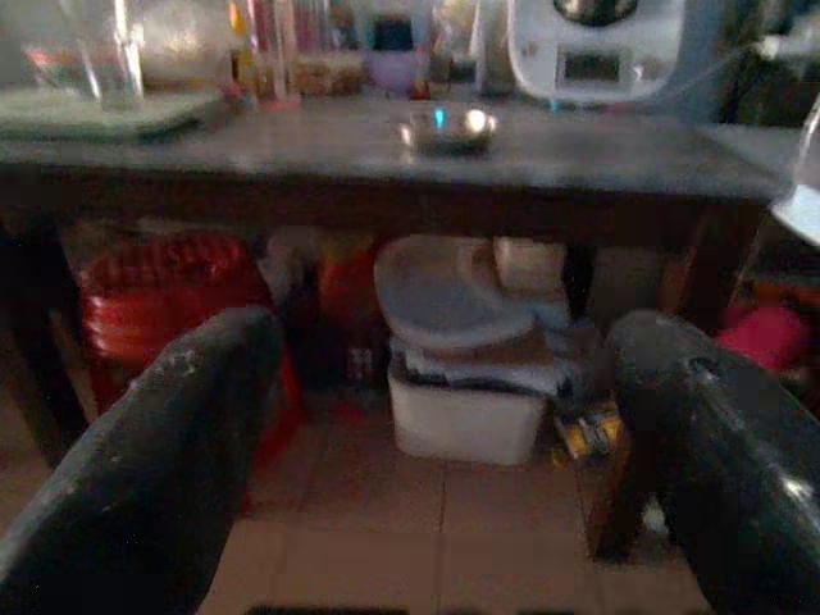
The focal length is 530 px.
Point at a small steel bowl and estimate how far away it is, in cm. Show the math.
Pixel: (437, 131)
Edge pixels: (399, 130), (496, 130)
Size in pixels = 496 - 399 = 97 px
True size ≈ 11.7 cm
Distance from the camera = focal length × true size / size in pixels = 530 × 11.7 / 97 = 63.9 cm
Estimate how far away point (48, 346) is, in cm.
85.6
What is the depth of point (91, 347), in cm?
84.1
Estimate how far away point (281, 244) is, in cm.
121.1
